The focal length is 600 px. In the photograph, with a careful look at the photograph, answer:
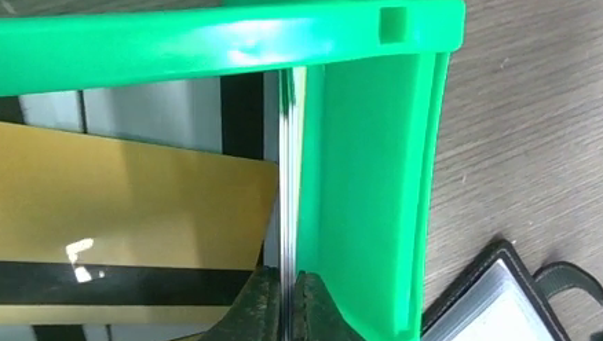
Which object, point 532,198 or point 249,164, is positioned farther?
point 532,198

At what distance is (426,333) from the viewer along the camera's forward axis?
257 millimetres

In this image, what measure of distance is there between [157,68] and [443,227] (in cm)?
17.9

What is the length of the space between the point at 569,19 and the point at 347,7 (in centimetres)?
17.5

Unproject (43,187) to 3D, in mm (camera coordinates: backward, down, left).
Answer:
(-158, 5, 69)

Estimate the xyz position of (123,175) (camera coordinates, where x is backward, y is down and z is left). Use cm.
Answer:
(-16.7, 0.1, 5.0)

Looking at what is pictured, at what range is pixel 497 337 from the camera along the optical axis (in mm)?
261

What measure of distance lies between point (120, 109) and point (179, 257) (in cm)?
4.9

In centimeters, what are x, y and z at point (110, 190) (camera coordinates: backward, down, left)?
(-16.7, 0.6, 5.4)

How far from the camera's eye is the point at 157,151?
6.69 inches

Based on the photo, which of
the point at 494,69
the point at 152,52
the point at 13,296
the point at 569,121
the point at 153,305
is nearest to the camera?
the point at 152,52

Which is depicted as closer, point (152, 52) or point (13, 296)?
point (152, 52)

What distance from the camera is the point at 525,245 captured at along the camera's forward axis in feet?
0.910

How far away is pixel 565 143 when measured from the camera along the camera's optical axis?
0.267 metres

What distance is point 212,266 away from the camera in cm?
18.7

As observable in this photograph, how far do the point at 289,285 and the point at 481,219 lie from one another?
15.2 centimetres

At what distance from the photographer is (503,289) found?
0.838 feet

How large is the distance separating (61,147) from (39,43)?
7.7cm

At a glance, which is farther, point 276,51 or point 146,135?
point 146,135

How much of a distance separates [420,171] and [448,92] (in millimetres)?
73

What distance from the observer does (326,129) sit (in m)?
0.189

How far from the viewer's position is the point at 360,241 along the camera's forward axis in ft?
0.609

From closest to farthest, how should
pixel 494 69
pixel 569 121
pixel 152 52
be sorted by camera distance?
1. pixel 152 52
2. pixel 494 69
3. pixel 569 121
